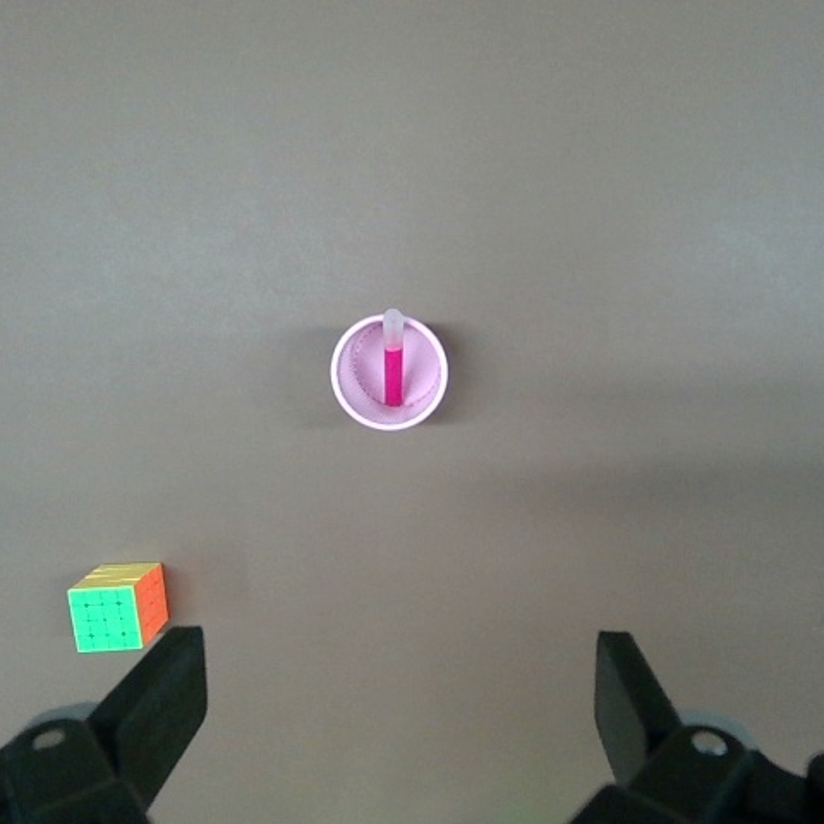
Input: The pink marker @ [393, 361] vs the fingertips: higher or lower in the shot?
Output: The pink marker @ [393, 361] is higher in the shot.
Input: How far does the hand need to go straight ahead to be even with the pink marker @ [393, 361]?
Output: 39 centimetres along the approach axis.
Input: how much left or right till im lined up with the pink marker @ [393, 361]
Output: Just about 3 centimetres left.
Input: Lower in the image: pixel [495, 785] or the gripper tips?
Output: Pixel [495, 785] is lower in the image.
